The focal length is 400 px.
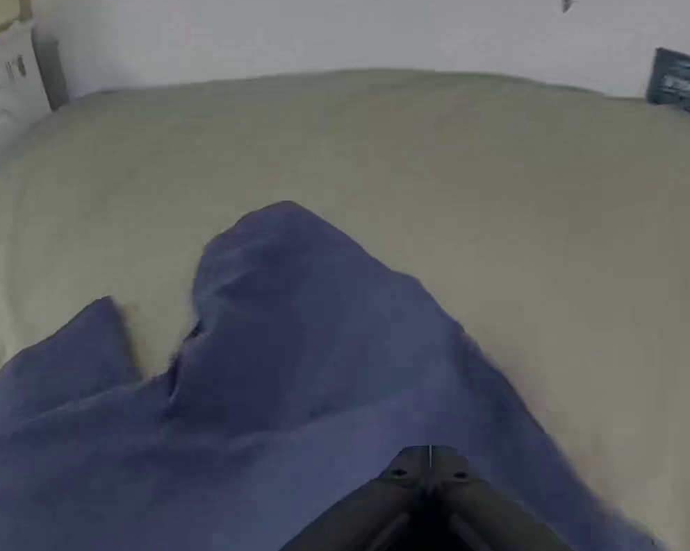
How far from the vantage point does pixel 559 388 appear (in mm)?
194

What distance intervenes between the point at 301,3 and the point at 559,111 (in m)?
0.634

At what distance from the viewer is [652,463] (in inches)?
5.81

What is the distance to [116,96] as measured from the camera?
98.1 cm

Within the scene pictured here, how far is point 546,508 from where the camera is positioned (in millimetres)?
142

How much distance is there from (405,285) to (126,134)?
2.089 feet

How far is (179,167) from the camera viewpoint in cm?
46.9

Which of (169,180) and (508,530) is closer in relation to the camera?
(508,530)

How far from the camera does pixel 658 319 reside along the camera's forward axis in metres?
0.210

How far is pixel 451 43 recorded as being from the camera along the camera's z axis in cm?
73.8

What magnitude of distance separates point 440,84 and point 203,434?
26.20 inches

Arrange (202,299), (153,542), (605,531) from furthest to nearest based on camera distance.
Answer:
(202,299)
(153,542)
(605,531)

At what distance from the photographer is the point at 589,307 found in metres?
0.231

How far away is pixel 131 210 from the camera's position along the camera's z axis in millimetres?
403

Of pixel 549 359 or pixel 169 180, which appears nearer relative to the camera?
pixel 549 359

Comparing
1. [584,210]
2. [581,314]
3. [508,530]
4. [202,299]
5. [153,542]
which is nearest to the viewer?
[508,530]

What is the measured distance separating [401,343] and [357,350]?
2.6 cm

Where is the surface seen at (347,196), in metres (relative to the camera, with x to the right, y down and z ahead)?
(0.001, -0.074, 0.366)

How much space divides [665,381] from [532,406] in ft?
0.298

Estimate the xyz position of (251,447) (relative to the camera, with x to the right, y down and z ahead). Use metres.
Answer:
(-0.053, 0.090, 0.198)

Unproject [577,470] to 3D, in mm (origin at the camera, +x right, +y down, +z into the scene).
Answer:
(112, 101, 159)

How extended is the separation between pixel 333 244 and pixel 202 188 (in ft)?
0.672

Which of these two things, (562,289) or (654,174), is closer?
(562,289)
